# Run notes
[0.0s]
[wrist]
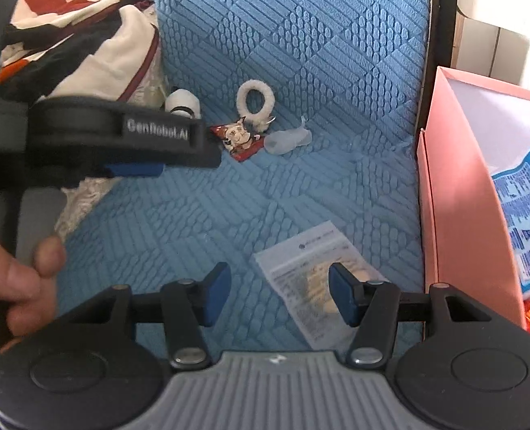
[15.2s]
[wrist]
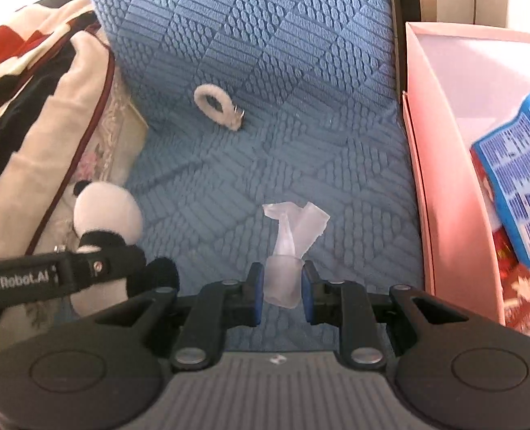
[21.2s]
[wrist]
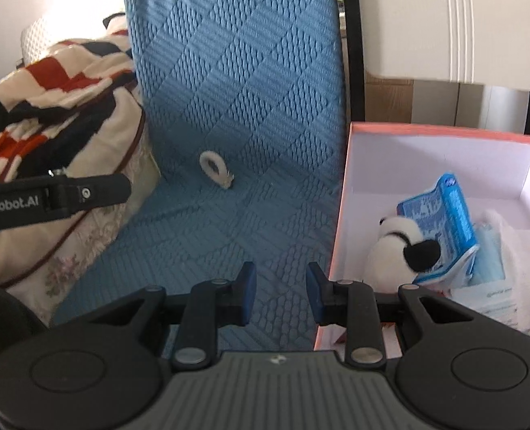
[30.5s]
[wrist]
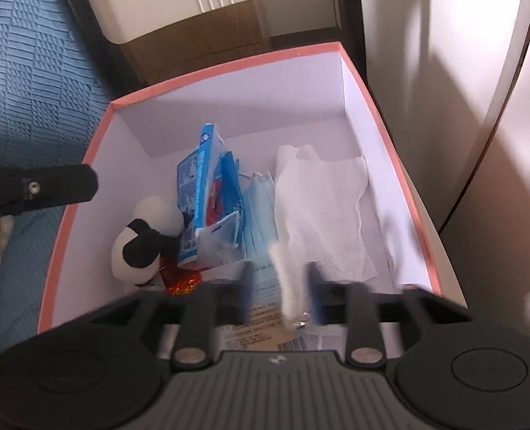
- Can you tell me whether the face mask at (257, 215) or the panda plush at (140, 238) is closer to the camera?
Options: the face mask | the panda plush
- the panda plush
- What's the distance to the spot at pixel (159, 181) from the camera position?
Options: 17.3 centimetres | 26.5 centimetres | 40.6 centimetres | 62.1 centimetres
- 40.6 centimetres
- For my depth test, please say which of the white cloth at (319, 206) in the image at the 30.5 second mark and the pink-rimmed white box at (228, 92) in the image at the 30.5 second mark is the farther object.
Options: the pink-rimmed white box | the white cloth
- the pink-rimmed white box
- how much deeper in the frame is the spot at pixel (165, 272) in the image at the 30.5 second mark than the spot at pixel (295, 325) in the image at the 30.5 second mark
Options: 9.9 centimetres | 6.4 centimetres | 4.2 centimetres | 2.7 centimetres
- 6.4 centimetres
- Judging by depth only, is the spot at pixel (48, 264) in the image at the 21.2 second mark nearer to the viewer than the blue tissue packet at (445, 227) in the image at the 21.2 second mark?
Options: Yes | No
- No
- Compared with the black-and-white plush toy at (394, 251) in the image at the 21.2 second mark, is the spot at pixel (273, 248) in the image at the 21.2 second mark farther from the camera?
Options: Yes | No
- Yes
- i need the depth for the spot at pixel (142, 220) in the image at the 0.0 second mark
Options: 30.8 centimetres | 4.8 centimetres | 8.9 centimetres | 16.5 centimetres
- 30.8 centimetres
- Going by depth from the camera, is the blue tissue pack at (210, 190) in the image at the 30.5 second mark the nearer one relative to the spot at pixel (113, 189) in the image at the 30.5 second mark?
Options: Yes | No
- Yes
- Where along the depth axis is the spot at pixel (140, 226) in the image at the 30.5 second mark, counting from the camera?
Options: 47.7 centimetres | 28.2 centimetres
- 28.2 centimetres
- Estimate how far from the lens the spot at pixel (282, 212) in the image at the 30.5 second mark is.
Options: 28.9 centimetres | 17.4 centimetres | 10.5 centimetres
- 28.9 centimetres
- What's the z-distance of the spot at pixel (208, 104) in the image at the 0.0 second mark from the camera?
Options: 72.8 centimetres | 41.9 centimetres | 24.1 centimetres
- 41.9 centimetres
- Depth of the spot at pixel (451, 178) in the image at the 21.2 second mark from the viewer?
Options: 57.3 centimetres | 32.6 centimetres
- 32.6 centimetres
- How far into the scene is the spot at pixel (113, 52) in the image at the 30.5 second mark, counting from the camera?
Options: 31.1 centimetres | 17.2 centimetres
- 31.1 centimetres
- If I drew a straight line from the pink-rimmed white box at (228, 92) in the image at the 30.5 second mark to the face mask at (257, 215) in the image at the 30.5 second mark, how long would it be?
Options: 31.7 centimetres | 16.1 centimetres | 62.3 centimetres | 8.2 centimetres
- 16.1 centimetres
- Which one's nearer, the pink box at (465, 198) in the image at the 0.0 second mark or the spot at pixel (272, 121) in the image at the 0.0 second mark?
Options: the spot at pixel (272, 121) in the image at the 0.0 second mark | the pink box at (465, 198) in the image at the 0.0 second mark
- the pink box at (465, 198) in the image at the 0.0 second mark
